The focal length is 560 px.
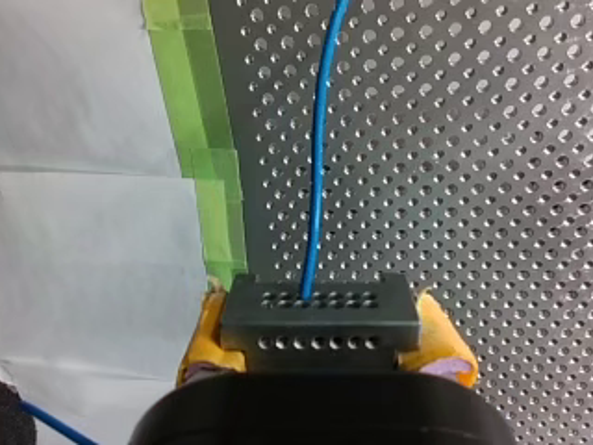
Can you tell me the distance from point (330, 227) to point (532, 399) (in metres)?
0.262

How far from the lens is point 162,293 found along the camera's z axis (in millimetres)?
547

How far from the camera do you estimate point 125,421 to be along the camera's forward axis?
0.646 metres

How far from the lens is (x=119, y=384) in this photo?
0.621 meters

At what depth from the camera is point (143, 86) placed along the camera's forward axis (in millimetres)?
448

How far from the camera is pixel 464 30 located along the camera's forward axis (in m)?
0.390

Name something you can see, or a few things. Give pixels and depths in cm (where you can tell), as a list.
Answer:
- perforated table (516, 186): 43.3 cm
- small dark connector (319, 323)
- blue cable (319, 167)

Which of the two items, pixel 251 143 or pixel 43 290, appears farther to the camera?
pixel 43 290

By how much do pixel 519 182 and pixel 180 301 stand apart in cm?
32.6

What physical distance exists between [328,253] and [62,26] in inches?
10.93

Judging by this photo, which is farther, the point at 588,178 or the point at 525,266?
the point at 525,266

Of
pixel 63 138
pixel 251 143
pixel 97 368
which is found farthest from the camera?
pixel 97 368

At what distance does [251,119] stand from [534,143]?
21.7 centimetres

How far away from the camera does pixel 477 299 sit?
48.4 cm

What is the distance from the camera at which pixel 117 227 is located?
1.705ft

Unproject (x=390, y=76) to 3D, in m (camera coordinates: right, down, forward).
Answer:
(0.069, -0.107, 0.413)

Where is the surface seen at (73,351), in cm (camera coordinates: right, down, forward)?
(-24.6, 14.2, 62.1)

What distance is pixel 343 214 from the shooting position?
1.534ft
